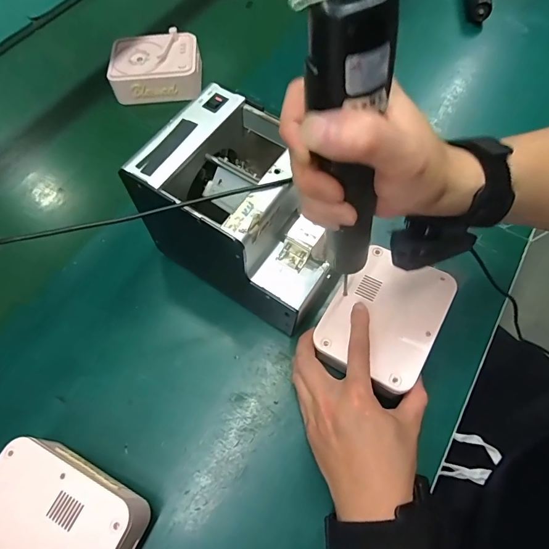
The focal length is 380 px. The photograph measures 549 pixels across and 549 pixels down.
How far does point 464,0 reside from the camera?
26.04 inches

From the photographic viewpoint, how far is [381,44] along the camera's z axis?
0.160 metres

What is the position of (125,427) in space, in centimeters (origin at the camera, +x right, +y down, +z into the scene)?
(-14.2, 14.6, 36.0)

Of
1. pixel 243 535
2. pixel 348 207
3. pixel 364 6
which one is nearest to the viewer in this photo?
pixel 364 6

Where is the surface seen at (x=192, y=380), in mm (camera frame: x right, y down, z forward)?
(-83, 107, 379)

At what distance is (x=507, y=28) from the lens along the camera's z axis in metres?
0.624

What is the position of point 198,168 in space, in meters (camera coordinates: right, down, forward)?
(-0.070, -0.098, 0.348)

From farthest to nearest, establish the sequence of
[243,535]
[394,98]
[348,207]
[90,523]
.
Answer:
[243,535] → [90,523] → [348,207] → [394,98]

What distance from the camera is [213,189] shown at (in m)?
0.335

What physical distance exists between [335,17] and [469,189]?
0.460ft

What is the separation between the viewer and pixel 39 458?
303 mm

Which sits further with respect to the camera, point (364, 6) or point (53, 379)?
point (53, 379)

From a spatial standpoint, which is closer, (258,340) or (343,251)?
(343,251)

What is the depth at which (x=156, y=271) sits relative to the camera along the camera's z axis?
16.66 inches

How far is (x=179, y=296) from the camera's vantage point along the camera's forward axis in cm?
41.1

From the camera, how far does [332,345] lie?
349mm

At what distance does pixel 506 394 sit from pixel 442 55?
0.508 meters

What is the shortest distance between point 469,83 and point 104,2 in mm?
845

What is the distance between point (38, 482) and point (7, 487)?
0.025 meters

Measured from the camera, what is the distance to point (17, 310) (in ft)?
1.387

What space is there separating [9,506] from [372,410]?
11.32 inches

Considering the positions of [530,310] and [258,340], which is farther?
[530,310]

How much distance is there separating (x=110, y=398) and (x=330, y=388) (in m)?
0.217
